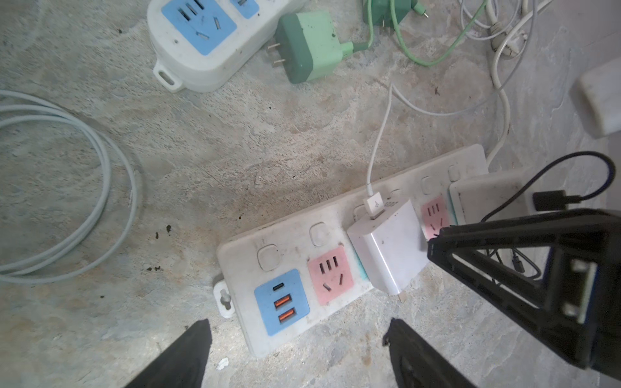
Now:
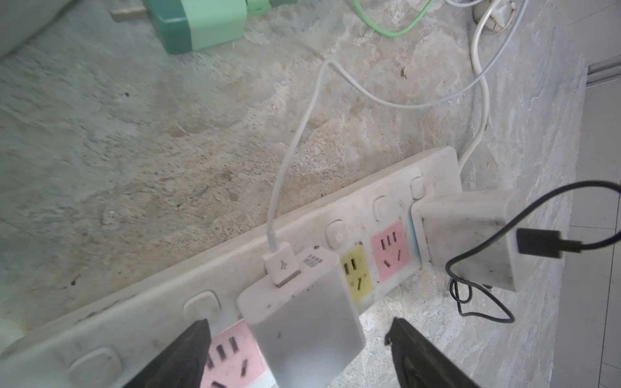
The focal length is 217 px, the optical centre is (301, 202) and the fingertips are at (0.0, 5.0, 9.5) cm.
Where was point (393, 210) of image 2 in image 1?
[436, 187]
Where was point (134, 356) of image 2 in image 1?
[286, 254]
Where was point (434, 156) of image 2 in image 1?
[465, 150]
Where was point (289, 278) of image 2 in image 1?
[379, 214]
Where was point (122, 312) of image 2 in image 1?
[281, 226]
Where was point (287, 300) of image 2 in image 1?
[384, 221]
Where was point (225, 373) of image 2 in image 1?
[331, 279]
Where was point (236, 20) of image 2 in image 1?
[336, 62]
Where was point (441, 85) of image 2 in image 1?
[467, 99]
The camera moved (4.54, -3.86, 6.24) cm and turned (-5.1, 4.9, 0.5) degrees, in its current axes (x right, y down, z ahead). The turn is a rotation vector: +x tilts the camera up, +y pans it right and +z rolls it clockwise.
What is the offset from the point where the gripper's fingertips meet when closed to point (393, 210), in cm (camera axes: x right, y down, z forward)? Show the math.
In image 1: (436, 187)
Lens distortion: small
Corrected for the turn = (436, 187) rotated by (5.1, -4.9, -0.5) degrees = (412, 168)
Disparity in y = 168 - 210 = -42 px
Pixels from centre = 168 - 202 = -34 px
Depth = (focal length * move down - pixels from centre * move ahead) / disparity = (217 * (-3.86) - (-34) * 6.24) / (-42) = (-837.62 - (-212.16)) / (-42) = -625.46 / (-42) = 14.9 cm
Right of the camera = (x - centre x) * depth / focal length = (393 - 301) * 14.9 / 217 = 6.3 cm
Down from the camera = (y - centre y) * depth / focal length = (210 - 202) * 14.9 / 217 = 0.5 cm
From the fingertips = (right, down, depth) - fingertips = (6.3, 0.5, 14.9) - (0.0, 5.0, 9.5) = (6.3, -4.5, 5.4) cm
If I closed now, would that point be between the fingertips? no
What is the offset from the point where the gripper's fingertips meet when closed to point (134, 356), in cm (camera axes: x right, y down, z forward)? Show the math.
In image 1: (286, 254)
Lens distortion: small
Corrected for the turn = (286, 254) rotated by (5.1, -4.9, -0.5) degrees = (268, 235)
Disparity in x = 268 - 134 = 134 px
Pixels from centre = 268 - 301 = -33 px
Depth = (focal length * move right - pixels from centre * move ahead) / disparity = (217 * 4.54 - (-33) * 6.24) / 134 = (985.18 - (-205.92)) / 134 = 1191.1 / 134 = 8.9 cm
Right of the camera ≈ -6.9 cm
Down from the camera ≈ 5.9 cm
From the fingertips = (right, down, depth) - fingertips = (-6.9, 5.9, 8.9) - (0.0, 5.0, 9.5) = (-6.9, 0.9, -0.6) cm
If I closed now, would that point be between the fingertips? no
